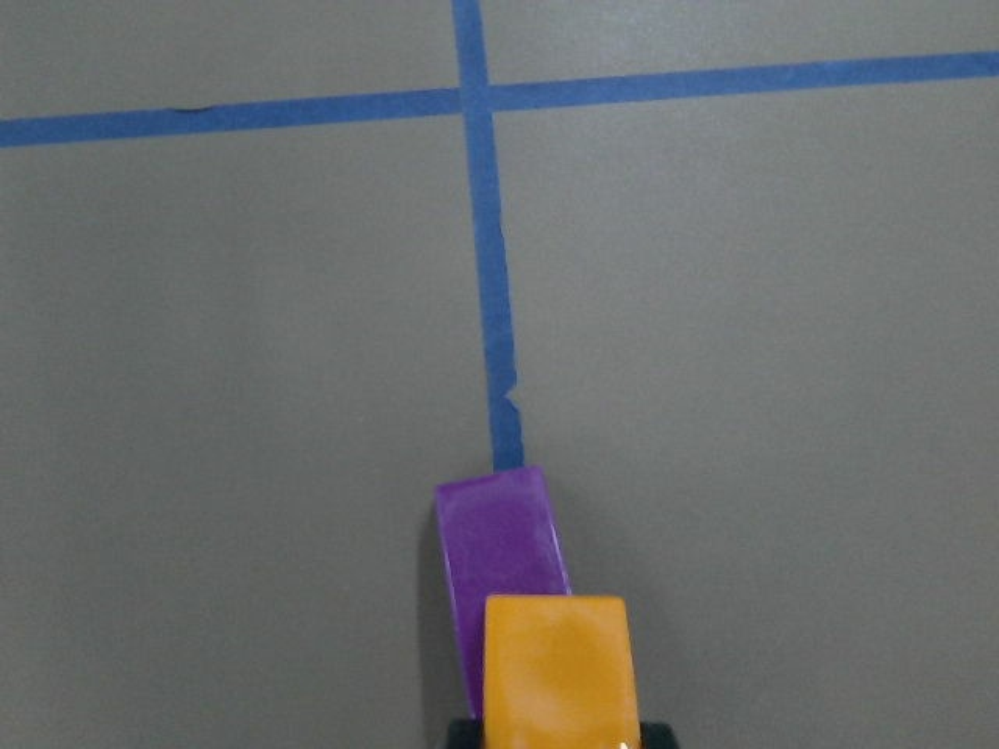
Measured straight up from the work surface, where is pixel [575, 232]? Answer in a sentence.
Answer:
Its height is 0.000 m.
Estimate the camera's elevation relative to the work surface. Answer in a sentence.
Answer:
The camera is at 0.226 m.
